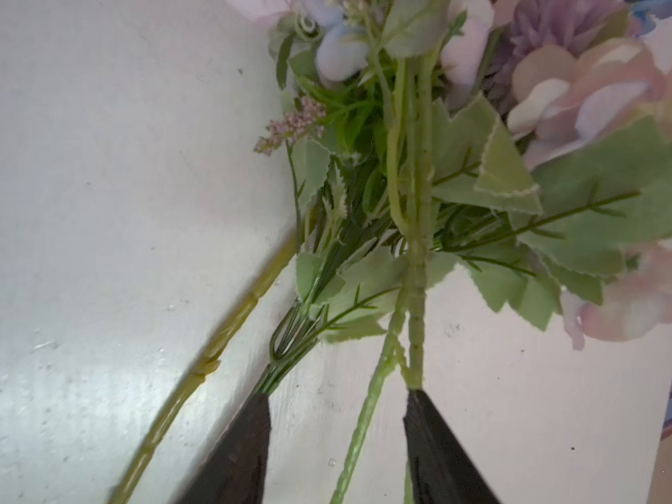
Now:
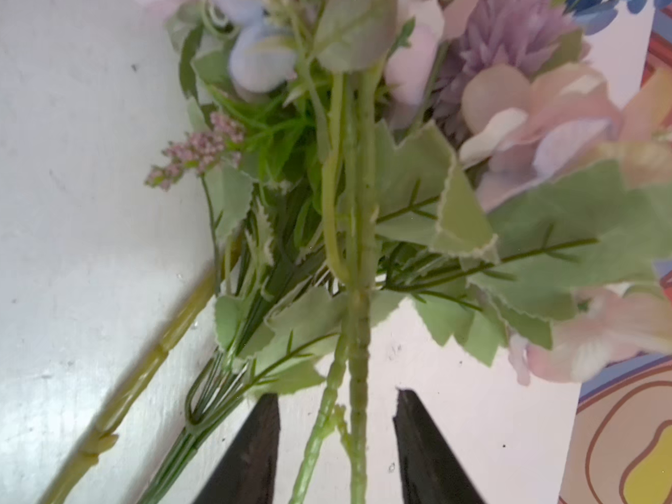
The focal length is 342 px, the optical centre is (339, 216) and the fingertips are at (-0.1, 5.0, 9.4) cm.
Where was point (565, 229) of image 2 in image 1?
[608, 186]
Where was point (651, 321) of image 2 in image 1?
out of view
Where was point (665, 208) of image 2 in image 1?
out of view
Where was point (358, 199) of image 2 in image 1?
[417, 163]
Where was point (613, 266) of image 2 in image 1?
[659, 220]
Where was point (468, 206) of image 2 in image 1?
[512, 158]
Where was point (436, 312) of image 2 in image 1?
[491, 280]
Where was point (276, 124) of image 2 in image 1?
[351, 104]
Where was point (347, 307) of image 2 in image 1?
[407, 262]
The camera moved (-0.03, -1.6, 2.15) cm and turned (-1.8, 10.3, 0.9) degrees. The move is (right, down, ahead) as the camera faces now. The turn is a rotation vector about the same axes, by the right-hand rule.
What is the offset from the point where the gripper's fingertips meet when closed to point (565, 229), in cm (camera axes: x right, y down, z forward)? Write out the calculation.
Same point in image 1: (608, 186)
Lens distortion: small
Corrected for the turn = (608, 186) rotated by (1.8, -10.3, -0.9) degrees = (520, 176)
Shift in y = 176 − 229 = -53 px
Pixels from centre = 176 − 216 = -40 px
Depth = (focal length × move down − pixels from centre × move ahead) ÷ shift = (342 × (-1.6) − (-40) × 2.15) ÷ (-53) = (-547.2 − (-86)) ÷ (-53) = -461.2 ÷ (-53) = 8.7 cm
Right of the camera = (x − centre x) × depth ÷ focal length = (565 − 339) × 8.7 ÷ 342 = 5.7 cm
Down from the camera = (y − centre y) × depth ÷ focal length = (229 − 216) × 8.7 ÷ 342 = 0.3 cm
Offset = (right, down, depth) − fingertips = (5.7, 0.3, 8.7) − (-0.1, 5.0, 9.4) = (5.8, -4.7, -0.7) cm
Between the fingers? no
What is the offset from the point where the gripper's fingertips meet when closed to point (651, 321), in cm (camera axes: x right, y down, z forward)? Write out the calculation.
Same point in image 1: out of view, so can't triangulate
Estimated depth ≈ 8.8 cm
Right of the camera ≈ 8.1 cm
Down from the camera ≈ 2.5 cm
Offset = (right, down, depth) − fingertips = (8.1, 2.5, 8.8) − (-0.1, 5.0, 9.4) = (8.2, -2.5, -0.6) cm
Between the fingers? no
